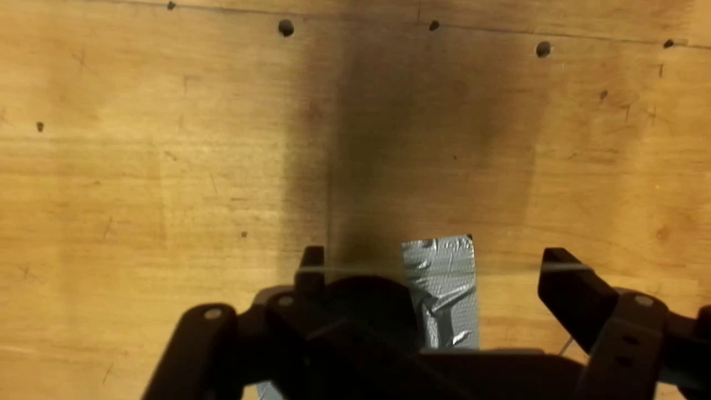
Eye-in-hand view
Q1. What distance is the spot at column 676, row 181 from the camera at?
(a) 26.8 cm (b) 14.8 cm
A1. a

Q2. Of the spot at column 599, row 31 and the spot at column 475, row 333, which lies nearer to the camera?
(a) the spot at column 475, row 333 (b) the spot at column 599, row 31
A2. b

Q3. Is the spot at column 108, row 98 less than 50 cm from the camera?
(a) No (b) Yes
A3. b

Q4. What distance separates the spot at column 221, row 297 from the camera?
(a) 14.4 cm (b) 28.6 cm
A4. b

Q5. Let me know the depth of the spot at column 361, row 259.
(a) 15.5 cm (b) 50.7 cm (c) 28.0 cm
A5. c

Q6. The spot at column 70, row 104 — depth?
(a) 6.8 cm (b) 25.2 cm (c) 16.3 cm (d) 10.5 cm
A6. b

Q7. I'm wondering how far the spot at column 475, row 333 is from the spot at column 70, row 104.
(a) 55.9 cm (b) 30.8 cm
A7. b

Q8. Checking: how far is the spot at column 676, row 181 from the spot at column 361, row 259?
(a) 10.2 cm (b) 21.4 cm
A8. b

